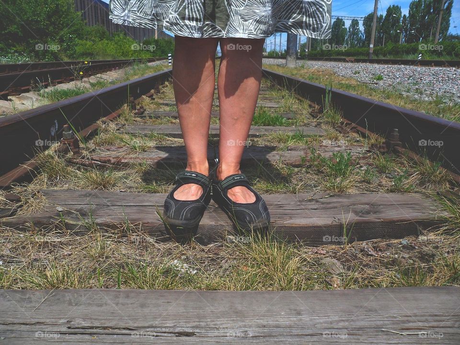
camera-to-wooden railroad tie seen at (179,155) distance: 209 centimeters.
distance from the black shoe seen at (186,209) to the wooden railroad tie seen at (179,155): 69 centimeters.
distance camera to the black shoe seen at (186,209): 143 centimeters.
